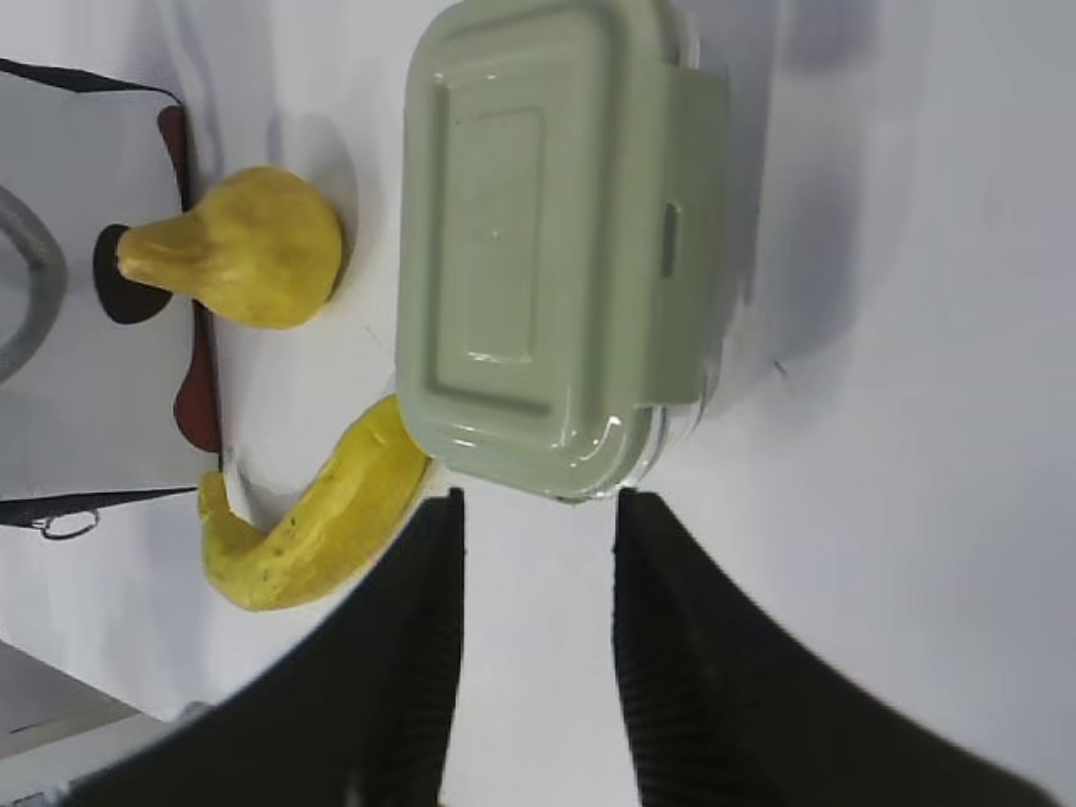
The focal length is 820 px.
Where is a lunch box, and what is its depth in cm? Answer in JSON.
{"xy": [555, 236], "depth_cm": 21.9}
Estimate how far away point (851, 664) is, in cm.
23.3
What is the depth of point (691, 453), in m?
0.265
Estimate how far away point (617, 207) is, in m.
0.207
